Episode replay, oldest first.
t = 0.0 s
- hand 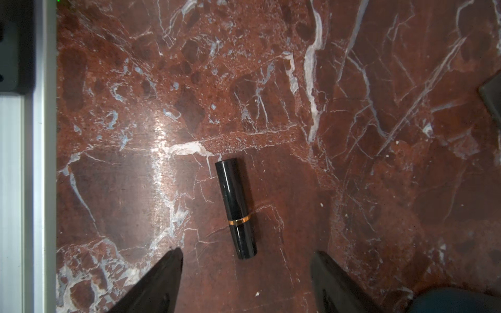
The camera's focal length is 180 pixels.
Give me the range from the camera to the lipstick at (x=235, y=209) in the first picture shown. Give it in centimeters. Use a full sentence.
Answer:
From the lens, the lipstick at (x=235, y=209) in the first picture shown is about 14.3 centimeters away.
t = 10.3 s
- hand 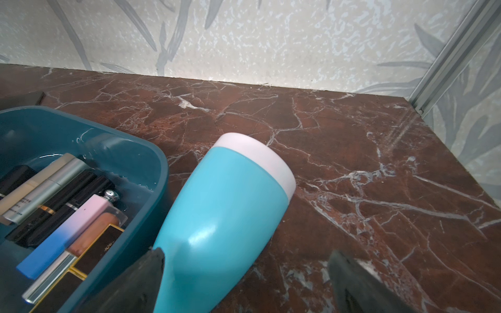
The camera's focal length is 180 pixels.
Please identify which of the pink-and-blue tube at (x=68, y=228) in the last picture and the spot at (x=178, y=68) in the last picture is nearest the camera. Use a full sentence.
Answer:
Checking the pink-and-blue tube at (x=68, y=228) in the last picture against the spot at (x=178, y=68) in the last picture, the one with less depth is the pink-and-blue tube at (x=68, y=228) in the last picture.
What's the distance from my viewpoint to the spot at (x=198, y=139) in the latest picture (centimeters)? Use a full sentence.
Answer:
The spot at (x=198, y=139) in the latest picture lies at roughly 27.5 centimeters from the camera.
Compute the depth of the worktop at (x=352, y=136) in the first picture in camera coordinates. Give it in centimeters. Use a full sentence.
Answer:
Looking through the camera, the worktop at (x=352, y=136) in the first picture is about 16.7 centimeters away.
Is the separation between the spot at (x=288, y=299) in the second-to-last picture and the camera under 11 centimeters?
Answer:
nope
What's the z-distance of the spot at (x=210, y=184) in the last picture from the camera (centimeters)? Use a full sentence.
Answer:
The z-distance from the camera to the spot at (x=210, y=184) in the last picture is 12.5 centimeters.
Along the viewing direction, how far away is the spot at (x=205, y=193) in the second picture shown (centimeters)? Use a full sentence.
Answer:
Looking through the camera, the spot at (x=205, y=193) in the second picture shown is about 12.3 centimeters away.
